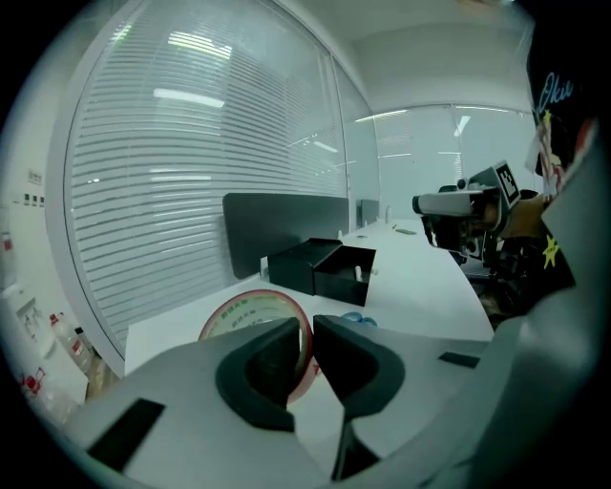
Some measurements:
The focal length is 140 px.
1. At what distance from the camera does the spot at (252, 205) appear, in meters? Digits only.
0.381
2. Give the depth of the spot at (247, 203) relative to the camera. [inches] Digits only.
14.5
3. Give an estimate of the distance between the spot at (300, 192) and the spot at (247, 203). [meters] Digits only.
0.288
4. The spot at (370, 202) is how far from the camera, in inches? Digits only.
53.6
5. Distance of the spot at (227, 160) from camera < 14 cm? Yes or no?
no
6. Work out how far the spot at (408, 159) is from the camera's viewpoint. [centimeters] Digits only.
149.4
